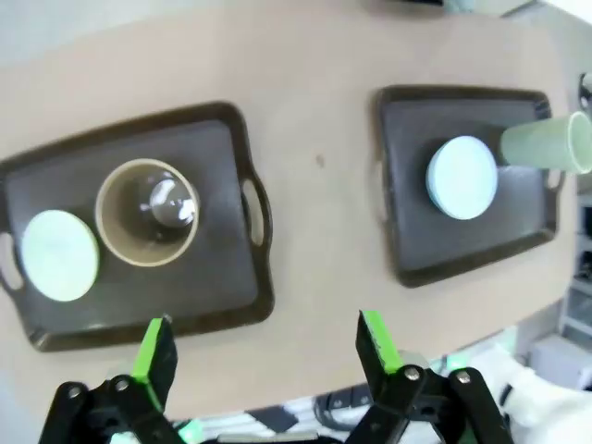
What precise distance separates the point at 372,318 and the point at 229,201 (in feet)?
1.068

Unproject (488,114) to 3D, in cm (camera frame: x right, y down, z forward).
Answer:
(32.6, -18.9, 47.6)

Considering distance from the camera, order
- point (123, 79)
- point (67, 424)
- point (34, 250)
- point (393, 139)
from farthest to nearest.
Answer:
point (393, 139)
point (123, 79)
point (34, 250)
point (67, 424)

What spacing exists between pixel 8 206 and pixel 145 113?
0.257 metres

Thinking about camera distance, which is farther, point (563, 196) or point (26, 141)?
point (563, 196)

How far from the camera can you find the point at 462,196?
1.400ft

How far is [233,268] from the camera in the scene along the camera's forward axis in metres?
0.440

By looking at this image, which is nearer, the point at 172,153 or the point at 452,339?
the point at 172,153

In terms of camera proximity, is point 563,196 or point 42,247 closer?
point 42,247

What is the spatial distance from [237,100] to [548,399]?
31.30 inches

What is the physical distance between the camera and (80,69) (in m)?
0.364

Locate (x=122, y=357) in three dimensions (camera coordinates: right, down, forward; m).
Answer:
(-0.255, 0.194, 0.431)

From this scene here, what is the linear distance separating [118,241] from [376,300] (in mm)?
367

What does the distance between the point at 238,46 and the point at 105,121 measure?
0.666 ft

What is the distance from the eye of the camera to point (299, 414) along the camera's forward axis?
658 mm

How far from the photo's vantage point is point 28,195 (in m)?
0.372

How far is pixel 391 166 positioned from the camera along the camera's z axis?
18.04 inches

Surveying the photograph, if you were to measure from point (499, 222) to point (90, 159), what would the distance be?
0.644 m

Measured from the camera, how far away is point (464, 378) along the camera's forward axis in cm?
9.2

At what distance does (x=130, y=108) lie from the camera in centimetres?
38.8

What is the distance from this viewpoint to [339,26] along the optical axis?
420 mm

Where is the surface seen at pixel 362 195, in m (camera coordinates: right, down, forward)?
(0.095, -0.044, 0.461)

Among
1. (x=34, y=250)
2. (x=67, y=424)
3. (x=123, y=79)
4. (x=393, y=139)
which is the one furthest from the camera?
(x=393, y=139)
